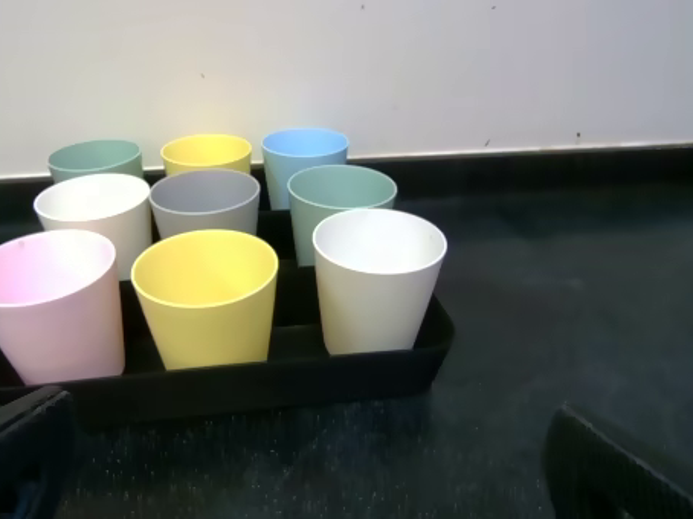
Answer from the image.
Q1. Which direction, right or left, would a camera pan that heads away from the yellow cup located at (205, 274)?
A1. Right

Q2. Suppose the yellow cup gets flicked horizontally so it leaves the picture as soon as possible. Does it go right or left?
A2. Left

